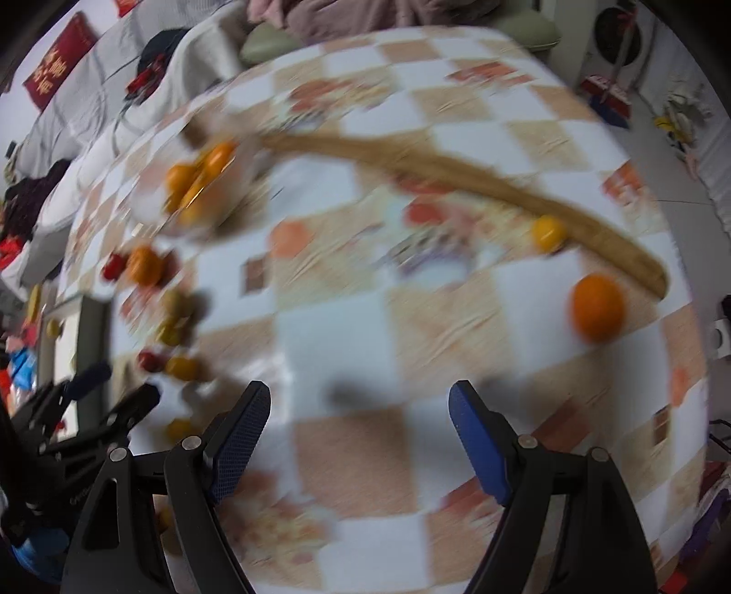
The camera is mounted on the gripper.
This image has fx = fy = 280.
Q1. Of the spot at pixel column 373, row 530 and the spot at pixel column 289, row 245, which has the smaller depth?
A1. The spot at pixel column 373, row 530.

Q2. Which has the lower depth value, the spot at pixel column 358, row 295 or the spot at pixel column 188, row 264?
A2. The spot at pixel column 358, row 295.

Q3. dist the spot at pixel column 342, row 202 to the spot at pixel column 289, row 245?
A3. 45 mm.

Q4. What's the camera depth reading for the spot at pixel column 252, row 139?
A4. 185 mm.

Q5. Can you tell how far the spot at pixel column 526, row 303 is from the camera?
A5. 139 mm.

